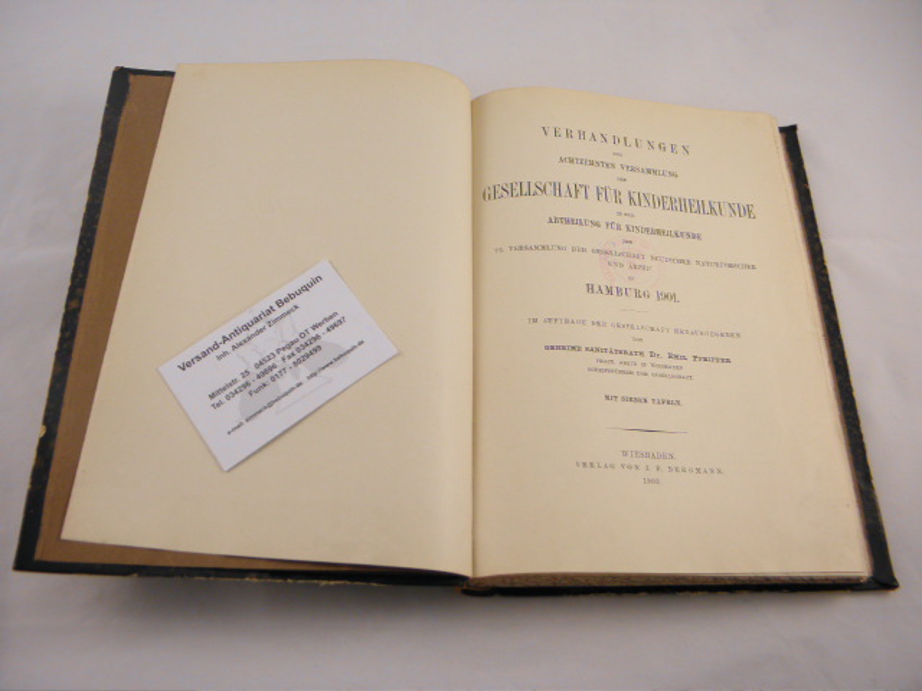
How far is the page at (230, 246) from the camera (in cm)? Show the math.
Edge pixels: (266, 65), (266, 558)
True span ≈ 21.8 cm
Span in the image = 558 - 65 = 493 px
Focal length ≈ 900 px
Distance from the camera = focal length · true span / span in the image = 900 · 21.8 / 493 = 39.8 cm
